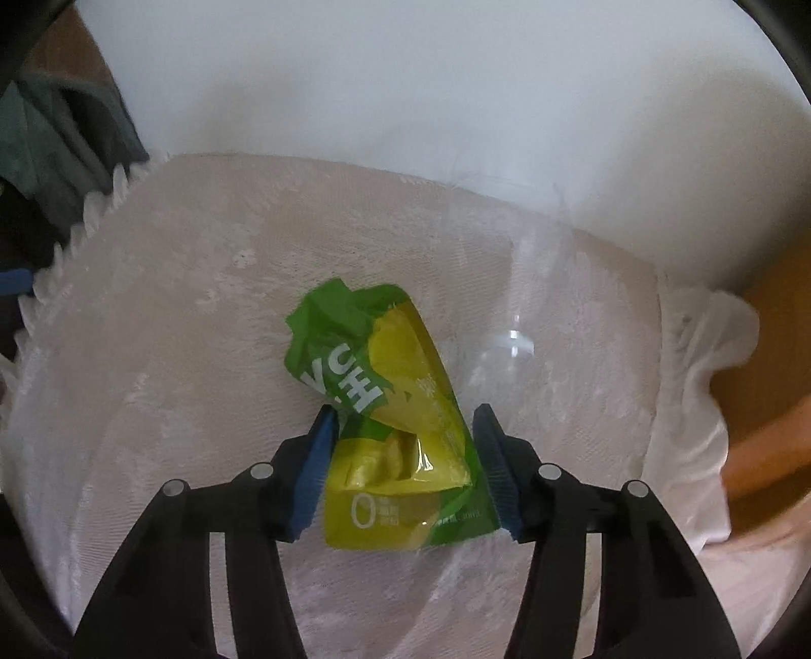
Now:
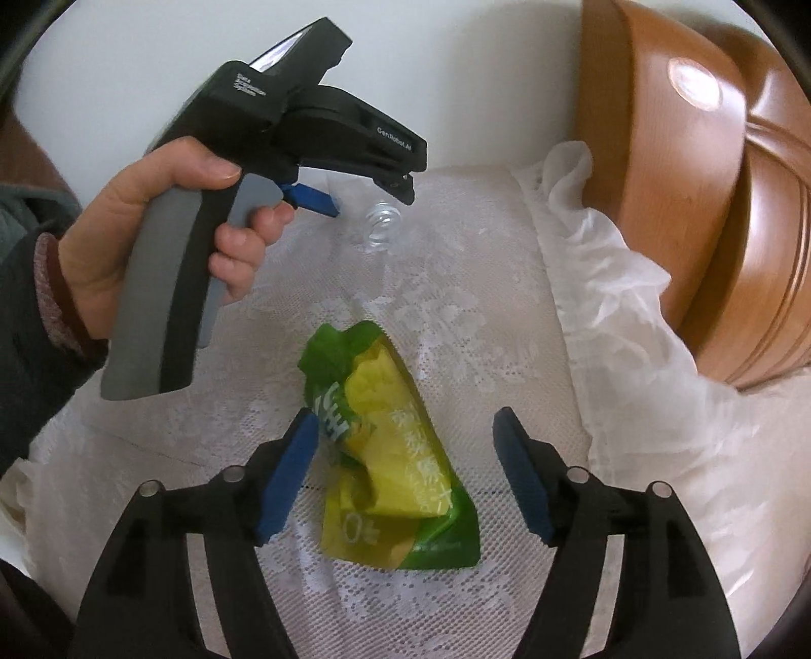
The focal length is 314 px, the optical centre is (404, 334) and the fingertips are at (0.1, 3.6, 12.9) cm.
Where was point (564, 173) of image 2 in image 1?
[718, 344]
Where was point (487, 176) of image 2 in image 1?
[631, 279]
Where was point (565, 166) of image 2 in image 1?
[723, 335]
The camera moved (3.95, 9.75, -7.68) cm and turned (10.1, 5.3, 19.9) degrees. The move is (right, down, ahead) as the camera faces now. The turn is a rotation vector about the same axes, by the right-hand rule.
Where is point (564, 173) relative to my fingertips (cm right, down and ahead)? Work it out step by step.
In image 1: (718, 344)
Lens distortion: significant, but it mostly cancels in the depth
Corrected for the turn = (718, 344) rotated by (-10.1, -5.3, -19.9) degrees = (658, 302)
Parallax in y = 302 − 173 = 129 px
Pixels from centre = 302 − 334 = -32 px
Depth = (focal length × move down − pixels from centre × move ahead) / parallax = (314 × 9.75 − (-32) × (-7.68)) / 129 = (3061.5 − 245.76) / 129 = 2815.74 / 129 = 21.8 cm
Right of the camera ≈ 13.8 cm
Down from the camera ≈ -13.9 cm
From the fingertips = (right, down, depth) − fingertips = (13.8, -13.9, 21.8) − (0.1, 3.6, 12.9) = (13.7, -17.5, 8.9) cm
Is that point where the fingertips would close? no
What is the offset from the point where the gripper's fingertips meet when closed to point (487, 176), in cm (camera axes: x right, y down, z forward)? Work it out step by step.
In image 1: (631, 279)
Lens distortion: significant, but it mostly cancels in the depth
Corrected for the turn = (631, 279) rotated by (-10.1, -5.3, -19.9) degrees = (564, 273)
Parallax in y = 273 − 176 = 97 px
Pixels from centre = 273 − 334 = -61 px
Depth = (focal length × move down − pixels from centre × move ahead) / parallax = (314 × 9.75 − (-61) × (-7.68)) / 97 = (3061.5 − 468.48) / 97 = 2593.02 / 97 = 26.7 cm
Right of the camera ≈ 8.0 cm
Down from the camera ≈ -15.2 cm
From the fingertips = (right, down, depth) − fingertips = (8.0, -15.2, 26.7) − (0.1, 3.6, 12.9) = (7.9, -18.8, 13.8) cm
Is that point where the fingertips would close? no
